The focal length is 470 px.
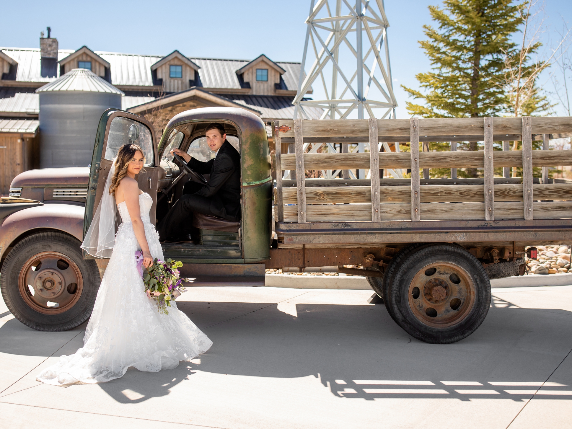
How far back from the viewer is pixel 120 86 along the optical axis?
2427cm

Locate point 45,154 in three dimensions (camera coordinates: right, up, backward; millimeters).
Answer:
(-9931, 2461, -19401)

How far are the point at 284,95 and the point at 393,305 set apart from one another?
2297 cm

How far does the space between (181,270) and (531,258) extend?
3.55 m

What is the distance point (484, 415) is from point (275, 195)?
255 cm

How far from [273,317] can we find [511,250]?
103 inches

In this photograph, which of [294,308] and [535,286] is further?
[535,286]

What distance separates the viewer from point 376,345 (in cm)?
447

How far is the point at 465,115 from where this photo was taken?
1529 cm

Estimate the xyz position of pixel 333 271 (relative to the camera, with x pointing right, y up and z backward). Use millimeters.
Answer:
(515, -618, -5167)

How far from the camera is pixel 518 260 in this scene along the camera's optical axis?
4836 millimetres

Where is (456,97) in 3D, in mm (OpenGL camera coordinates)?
(5739, 3937, -15890)

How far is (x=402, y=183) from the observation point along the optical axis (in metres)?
4.44

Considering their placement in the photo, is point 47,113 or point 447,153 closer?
point 447,153

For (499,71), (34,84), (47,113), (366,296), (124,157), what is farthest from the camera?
(34,84)

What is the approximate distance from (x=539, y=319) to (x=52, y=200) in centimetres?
549

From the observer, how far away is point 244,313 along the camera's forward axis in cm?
553

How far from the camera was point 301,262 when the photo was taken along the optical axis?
4843 mm

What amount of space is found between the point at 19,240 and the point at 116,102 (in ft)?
52.3

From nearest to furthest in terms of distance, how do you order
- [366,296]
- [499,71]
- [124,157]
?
[124,157] < [366,296] < [499,71]

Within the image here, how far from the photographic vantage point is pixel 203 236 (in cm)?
491

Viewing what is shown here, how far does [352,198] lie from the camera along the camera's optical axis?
4.31 m
